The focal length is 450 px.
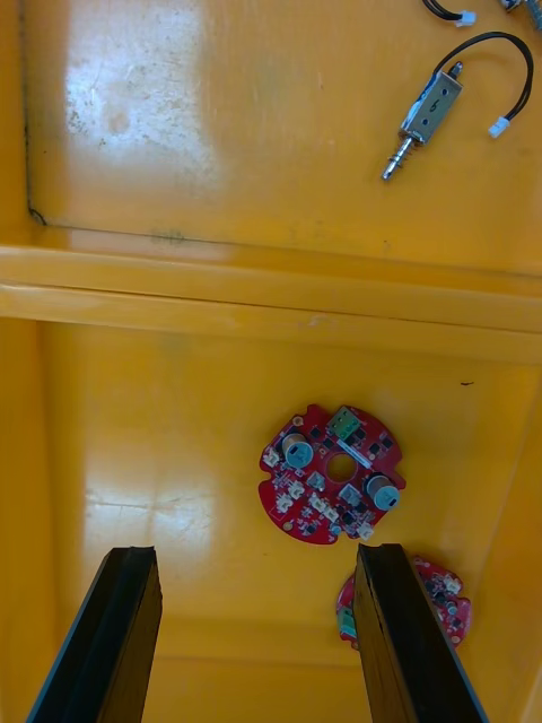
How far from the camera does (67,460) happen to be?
28.1 centimetres

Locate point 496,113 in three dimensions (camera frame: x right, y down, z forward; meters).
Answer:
(0.121, -0.122, 0.226)

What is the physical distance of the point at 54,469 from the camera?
28.2cm

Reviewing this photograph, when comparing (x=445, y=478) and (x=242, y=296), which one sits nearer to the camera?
(x=242, y=296)

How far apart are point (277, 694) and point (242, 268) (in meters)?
0.324

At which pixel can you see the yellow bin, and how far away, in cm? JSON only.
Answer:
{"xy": [136, 85], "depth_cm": 22.0}

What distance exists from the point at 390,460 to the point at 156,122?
0.773 ft

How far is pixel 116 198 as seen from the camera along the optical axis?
9.27 inches

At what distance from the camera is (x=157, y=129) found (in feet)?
0.741

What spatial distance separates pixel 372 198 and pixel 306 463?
0.496 ft

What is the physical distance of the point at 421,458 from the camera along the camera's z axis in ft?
0.931

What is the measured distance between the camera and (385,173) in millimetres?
228

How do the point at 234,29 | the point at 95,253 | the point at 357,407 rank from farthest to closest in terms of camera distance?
the point at 357,407 > the point at 234,29 > the point at 95,253

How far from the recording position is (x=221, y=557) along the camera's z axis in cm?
30.4

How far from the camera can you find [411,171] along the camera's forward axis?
0.233 m

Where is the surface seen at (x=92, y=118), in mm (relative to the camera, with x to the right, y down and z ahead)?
(-86, -118, 224)

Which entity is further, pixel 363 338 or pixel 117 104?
pixel 117 104

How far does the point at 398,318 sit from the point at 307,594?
227 mm
